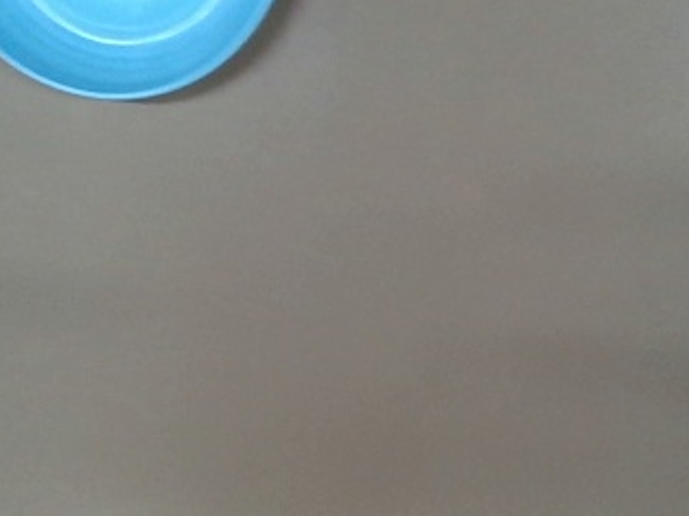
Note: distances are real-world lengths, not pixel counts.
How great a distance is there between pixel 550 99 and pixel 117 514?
1.254ft

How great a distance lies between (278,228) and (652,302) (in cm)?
22.8

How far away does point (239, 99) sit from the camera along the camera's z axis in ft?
1.63

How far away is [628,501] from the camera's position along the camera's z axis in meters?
0.53

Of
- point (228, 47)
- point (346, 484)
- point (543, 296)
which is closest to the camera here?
point (228, 47)

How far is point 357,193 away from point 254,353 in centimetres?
11.9

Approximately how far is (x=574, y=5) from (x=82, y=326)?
349 mm

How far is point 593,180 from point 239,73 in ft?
0.70

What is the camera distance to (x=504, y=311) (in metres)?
0.51

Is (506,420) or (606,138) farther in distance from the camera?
(506,420)

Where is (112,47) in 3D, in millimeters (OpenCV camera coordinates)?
(-130, -118, 490)

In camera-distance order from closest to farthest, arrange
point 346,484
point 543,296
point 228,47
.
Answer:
point 228,47, point 543,296, point 346,484

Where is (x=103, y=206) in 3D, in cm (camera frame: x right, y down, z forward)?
(-14.4, -3.0, 51.8)

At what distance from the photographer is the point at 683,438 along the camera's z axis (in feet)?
1.68

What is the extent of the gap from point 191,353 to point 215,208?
9.3 cm

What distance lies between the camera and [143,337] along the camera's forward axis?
53.4 centimetres

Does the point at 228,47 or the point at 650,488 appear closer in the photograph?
the point at 228,47

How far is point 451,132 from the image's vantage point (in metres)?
0.49

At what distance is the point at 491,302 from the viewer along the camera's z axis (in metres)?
0.51

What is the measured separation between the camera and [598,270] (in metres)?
0.50

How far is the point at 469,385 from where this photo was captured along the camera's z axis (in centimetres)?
51.9

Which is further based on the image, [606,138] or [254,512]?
[254,512]

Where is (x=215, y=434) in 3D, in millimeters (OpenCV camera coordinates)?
(-82, 113, 542)
